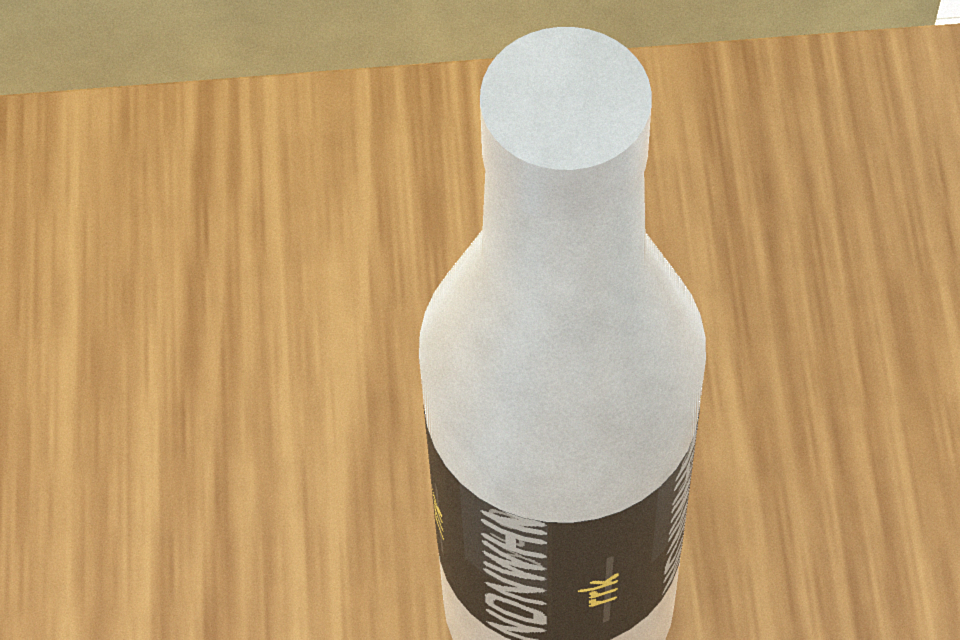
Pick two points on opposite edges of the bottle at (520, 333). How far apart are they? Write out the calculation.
True size ≈ 5.9 cm
Edges: (420, 333), (704, 333)
Size in the image = 704 - 420 = 284 px
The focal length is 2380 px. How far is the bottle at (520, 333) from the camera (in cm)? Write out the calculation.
Distance = focal length * true size / size in the image = 2380 * 5.9 / 284 = 49.4 cm
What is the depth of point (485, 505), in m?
0.507
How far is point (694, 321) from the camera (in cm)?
49.1
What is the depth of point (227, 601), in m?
0.620
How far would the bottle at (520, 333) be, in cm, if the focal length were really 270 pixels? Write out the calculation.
Distance = focal length * true size / size in the image = 270 * 5.9 / 284 = 5.6 cm
